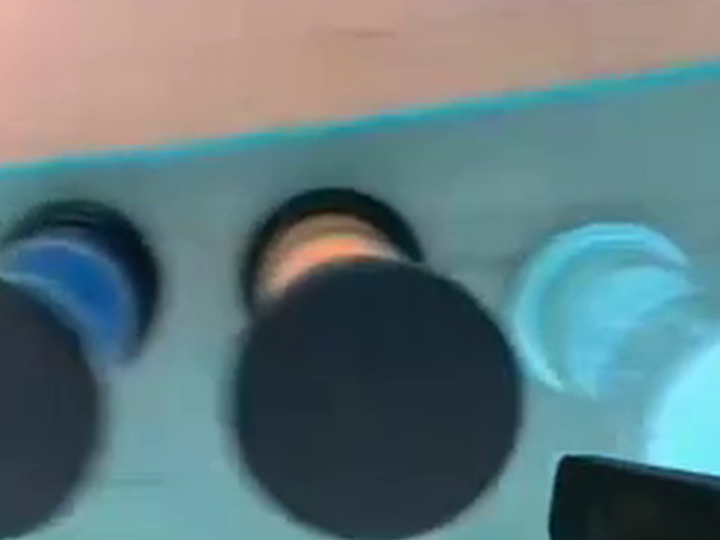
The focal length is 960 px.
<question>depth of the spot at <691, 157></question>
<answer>25.5 centimeters</answer>
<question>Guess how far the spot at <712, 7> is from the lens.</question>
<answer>24.8 centimeters</answer>
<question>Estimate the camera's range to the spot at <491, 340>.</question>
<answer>15.3 centimeters</answer>
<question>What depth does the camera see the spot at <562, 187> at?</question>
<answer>25.3 centimeters</answer>
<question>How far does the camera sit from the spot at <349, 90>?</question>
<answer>24.3 centimeters</answer>
